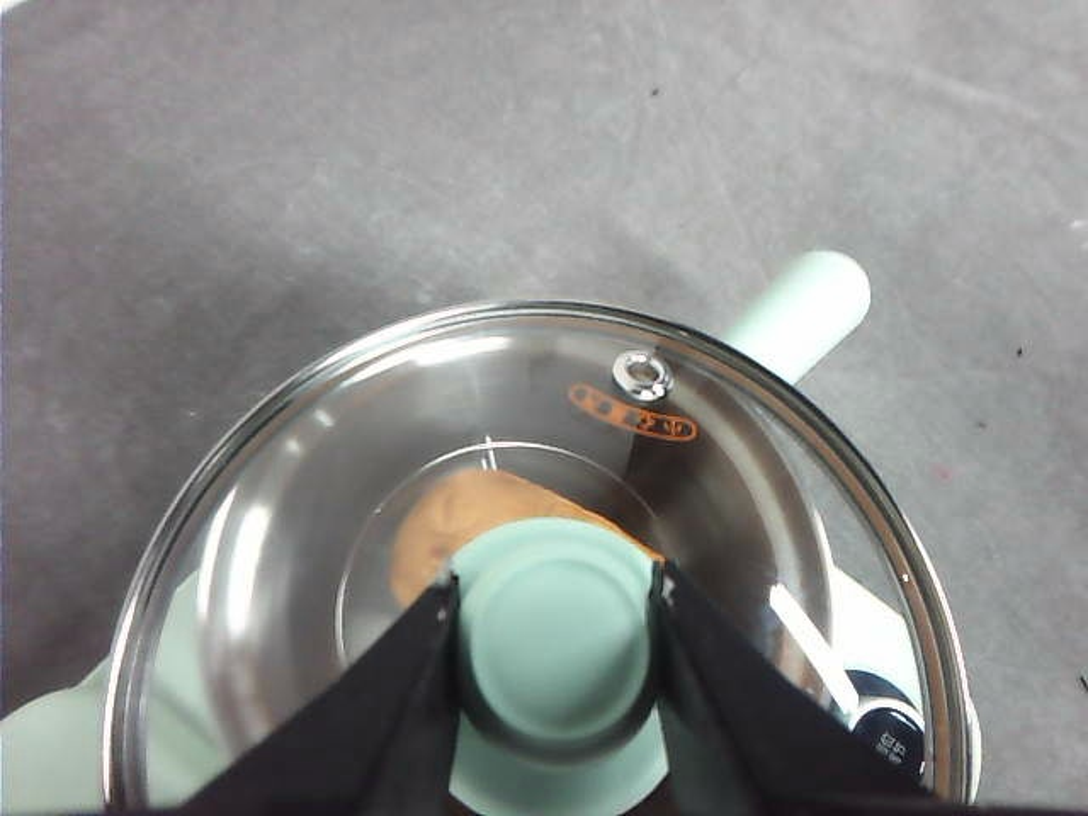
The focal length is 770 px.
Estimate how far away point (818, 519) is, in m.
0.18
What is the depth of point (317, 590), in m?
0.17
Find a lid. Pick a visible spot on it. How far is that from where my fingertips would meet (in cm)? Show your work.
Where the fingertips would meet: at (563, 594), depth: about 12.3 cm
Lid: at (463, 424), depth: about 18.5 cm
Ahead = object depth - fingertip depth = 18.5 - 12.3 = 6.2 cm
Right of the fingertips: about -2.3 cm
Down from the fingertips: about -2.6 cm
Total distance = sqrt(ahead^2 + right^2 + down^2) = sqrt(6.2^2 + (-2.3)^2 + (-2.6)^2) = 7.1 cm
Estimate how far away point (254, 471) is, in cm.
16.1
